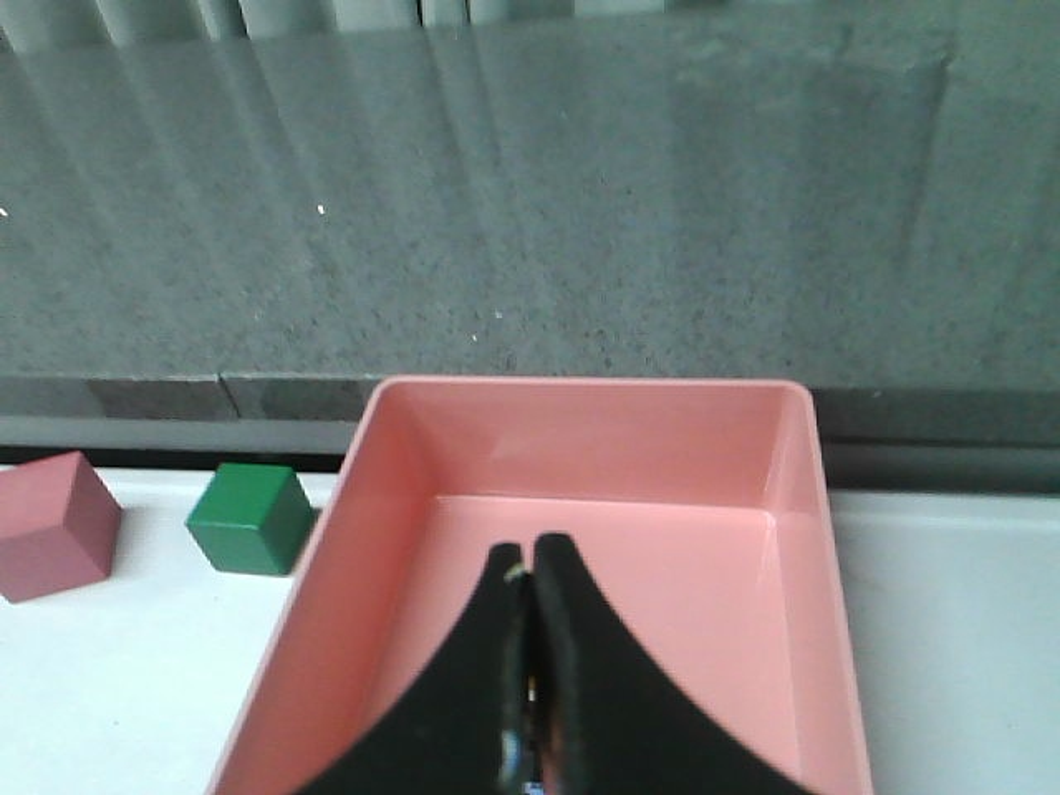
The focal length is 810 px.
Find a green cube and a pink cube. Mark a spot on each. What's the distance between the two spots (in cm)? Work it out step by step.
Green cube: pixel (252, 520), depth ≈ 47.8 cm
Pink cube: pixel (60, 517), depth ≈ 48.3 cm
Gap in the image plane ≈ 11.4 cm
Depth gap = 48.3 - 47.8 = 0.5 cm
Total distance = sqrt(gap in the image plane^2 + depth gap^2) = sqrt(11.4^2 + 0.5^2) = 11.4 cm
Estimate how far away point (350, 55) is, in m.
0.925
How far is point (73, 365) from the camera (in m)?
0.529
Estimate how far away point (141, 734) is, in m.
0.442
